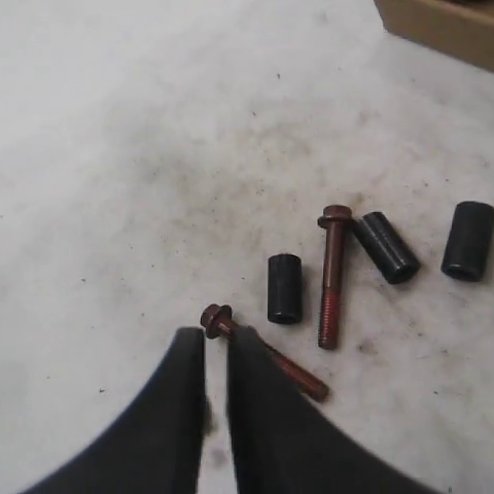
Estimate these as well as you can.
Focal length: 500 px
Physically, the sleeve is about 37 mm in length.
For the sleeve, the width is 18 mm.
From the lens, the sleeve is about 258 mm away.
